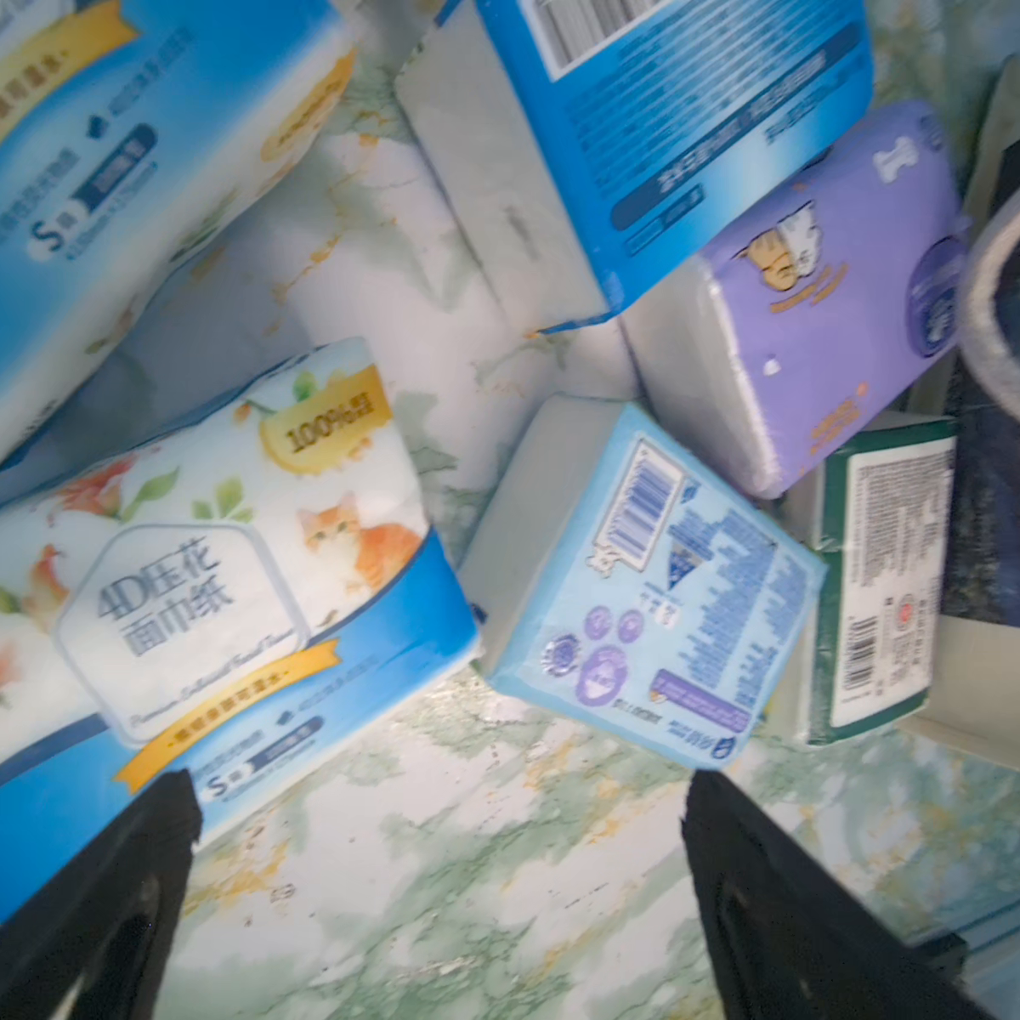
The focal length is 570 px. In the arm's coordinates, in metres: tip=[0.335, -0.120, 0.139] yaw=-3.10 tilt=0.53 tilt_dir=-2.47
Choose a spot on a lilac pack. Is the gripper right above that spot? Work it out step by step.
Lilac pack: pixel (796, 324)
Spot straight below the gripper: (337, 660)
Offset right in the picture ≈ 0.170 m
Offset up in the picture ≈ 0.082 m
Picture right, in the arm's axes = (cos(yaw), sin(yaw)) = (cos(-3.10), sin(-3.10)) = (-0.999, -0.042)
Picture up, in the arm's axes = (-sin(yaw), cos(yaw)) = (0.042, -0.999)
Move = offset right × picture right + offset up × picture up = 0.170 × (-0.999, -0.042) + 0.082 × (0.042, -0.999) = (-0.166, -0.089) m
Goal = tip + move = (0.335, -0.120) + (-0.166, -0.089) = (0.169, -0.209) m
Distance to move = √((-0.166)² + (-0.089)²) = 0.188 m
Lined up (within 0.02 m)? 0.188 ≥ 0.02, so no
